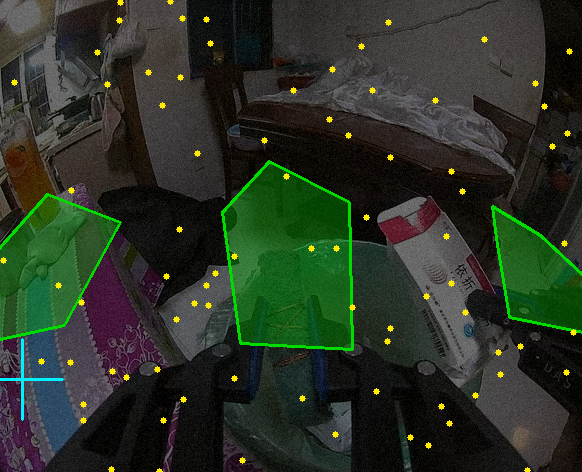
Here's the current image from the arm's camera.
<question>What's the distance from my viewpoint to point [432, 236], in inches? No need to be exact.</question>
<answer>6</answer>
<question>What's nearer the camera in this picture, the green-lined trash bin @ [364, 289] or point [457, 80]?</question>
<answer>green-lined trash bin @ [364, 289]</answer>
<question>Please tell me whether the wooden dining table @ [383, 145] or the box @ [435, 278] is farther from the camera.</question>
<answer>wooden dining table</answer>
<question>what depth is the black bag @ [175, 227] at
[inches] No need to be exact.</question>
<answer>45</answer>
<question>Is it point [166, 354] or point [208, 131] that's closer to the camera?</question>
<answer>point [166, 354]</answer>
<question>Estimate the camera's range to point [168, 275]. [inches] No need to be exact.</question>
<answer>40</answer>
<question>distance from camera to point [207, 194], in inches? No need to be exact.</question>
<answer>64</answer>
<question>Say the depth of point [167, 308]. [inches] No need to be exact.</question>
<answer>39</answer>
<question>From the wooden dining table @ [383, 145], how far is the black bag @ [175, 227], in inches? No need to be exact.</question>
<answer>41</answer>
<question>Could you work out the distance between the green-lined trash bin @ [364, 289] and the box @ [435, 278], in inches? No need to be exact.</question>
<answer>6</answer>
